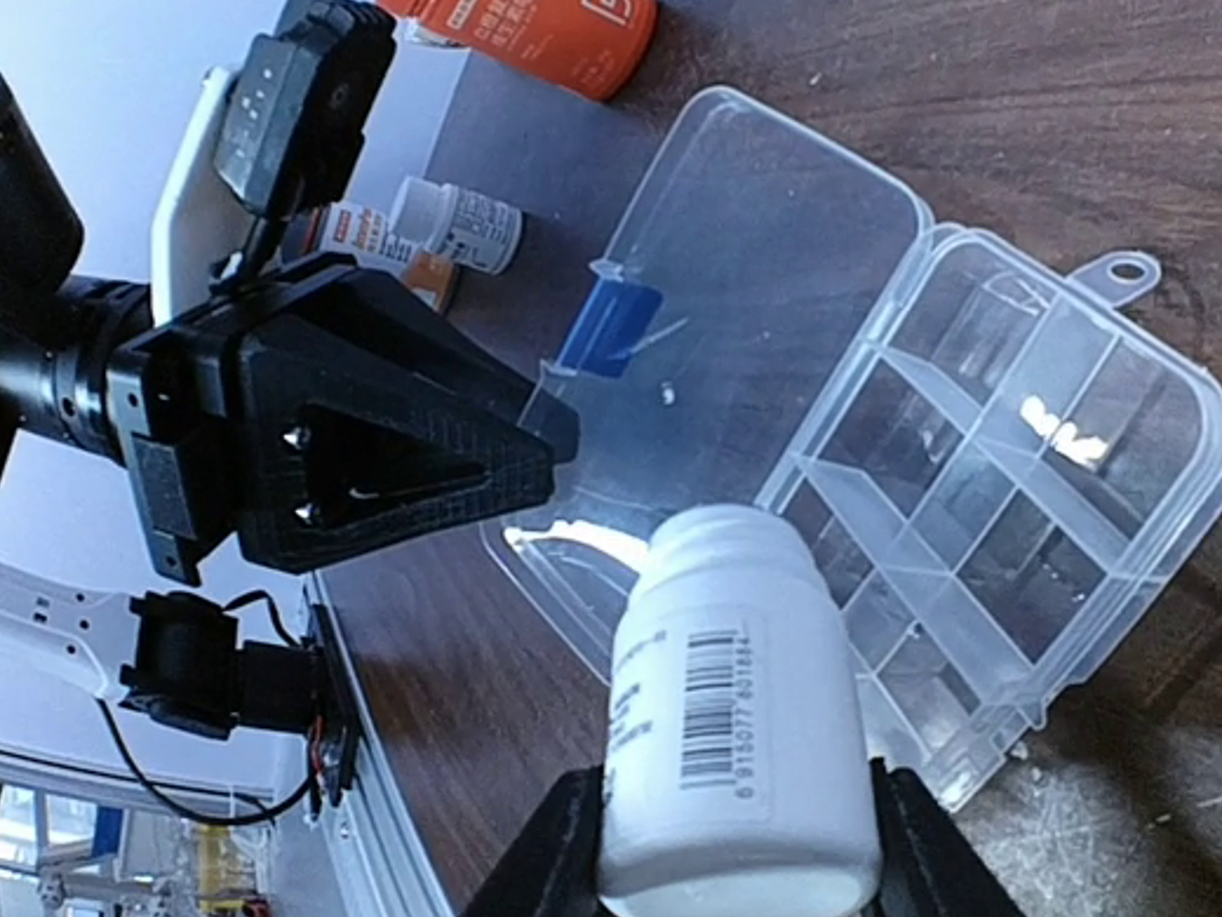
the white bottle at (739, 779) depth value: 0.07 m
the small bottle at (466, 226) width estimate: 0.03 m
